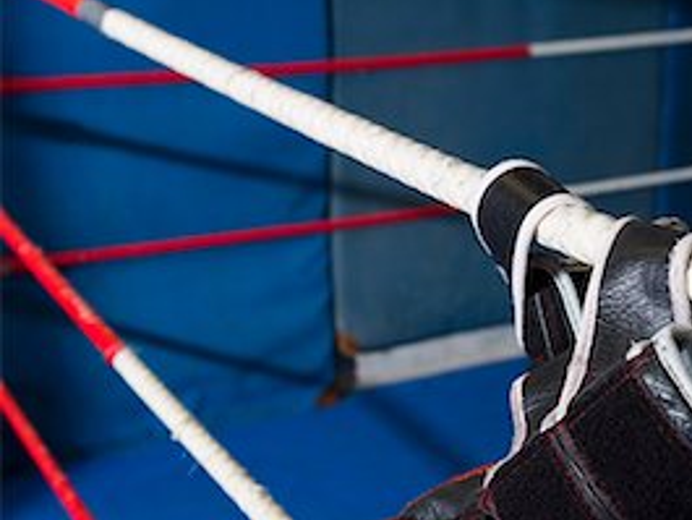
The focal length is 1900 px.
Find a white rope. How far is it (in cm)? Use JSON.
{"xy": [304, 113], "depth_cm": 107.4}
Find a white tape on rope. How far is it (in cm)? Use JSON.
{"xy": [210, 455], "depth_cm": 126.7}
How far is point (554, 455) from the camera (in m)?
0.863
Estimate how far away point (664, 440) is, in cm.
82.5
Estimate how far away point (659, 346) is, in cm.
81.9
